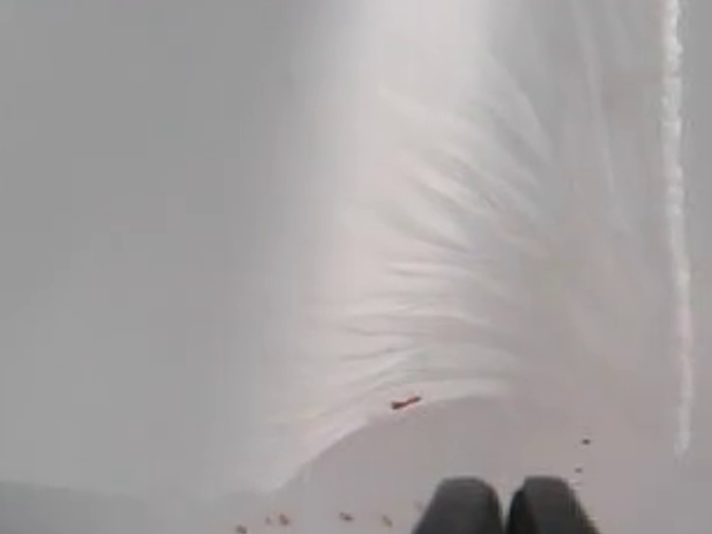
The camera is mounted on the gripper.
[request] Need the farther of the spot at <1, 415> and the spot at <656, 417> from the camera. Tell me briefly.
[reply] The spot at <1, 415> is the farther one.
[request] Depth to the spot at <8, 64>, please. Answer in centimeters. Tell me briefly.
[reply] The camera is 52.1 cm from the spot at <8, 64>.
[request] distance from camera to the spot at <259, 201>? Answer in centimeters. Tell me briefly.
[reply] About 50.3 cm from the camera.
